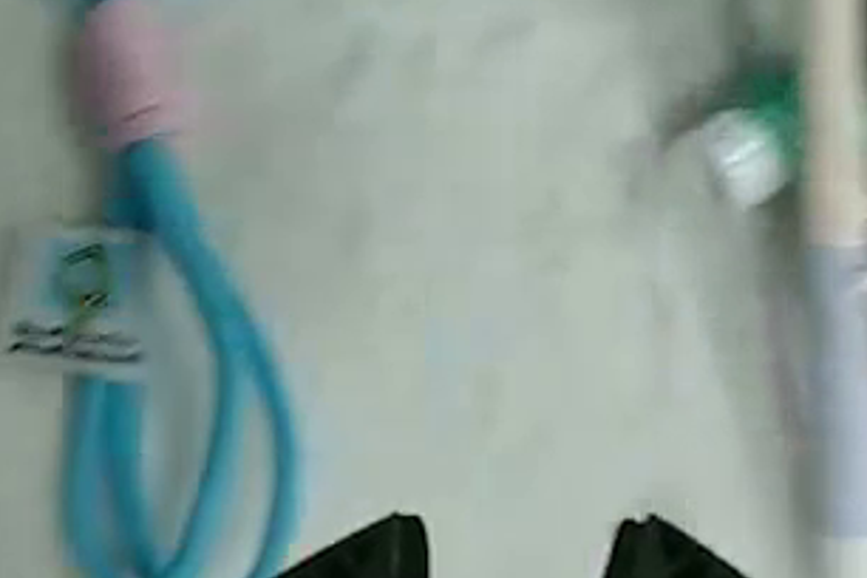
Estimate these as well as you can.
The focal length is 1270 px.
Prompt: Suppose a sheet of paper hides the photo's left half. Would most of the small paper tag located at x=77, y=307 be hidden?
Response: yes

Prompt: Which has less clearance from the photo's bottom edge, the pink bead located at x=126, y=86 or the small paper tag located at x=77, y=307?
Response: the small paper tag

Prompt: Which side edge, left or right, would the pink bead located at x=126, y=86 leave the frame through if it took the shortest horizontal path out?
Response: left

